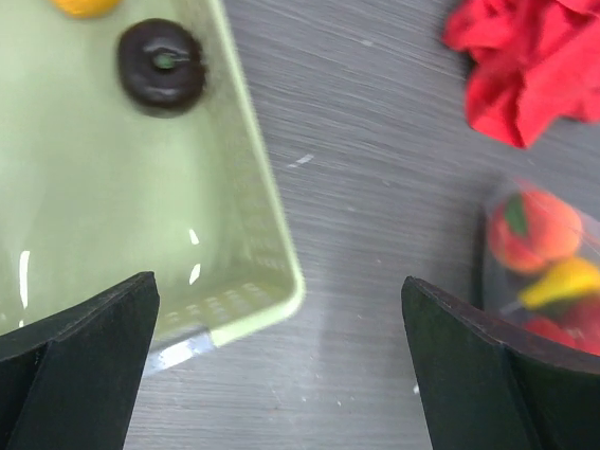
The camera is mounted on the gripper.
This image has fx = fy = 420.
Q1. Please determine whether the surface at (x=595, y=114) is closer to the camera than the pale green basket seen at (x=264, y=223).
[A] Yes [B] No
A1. [B]

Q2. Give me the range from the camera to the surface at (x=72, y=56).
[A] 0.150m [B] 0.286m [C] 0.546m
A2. [B]

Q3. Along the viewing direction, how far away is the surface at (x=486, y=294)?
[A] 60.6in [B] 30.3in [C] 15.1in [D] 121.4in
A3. [C]

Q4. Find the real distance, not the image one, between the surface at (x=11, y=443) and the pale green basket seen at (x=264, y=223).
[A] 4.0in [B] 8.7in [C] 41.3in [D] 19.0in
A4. [B]

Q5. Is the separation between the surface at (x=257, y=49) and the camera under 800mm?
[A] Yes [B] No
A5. [A]

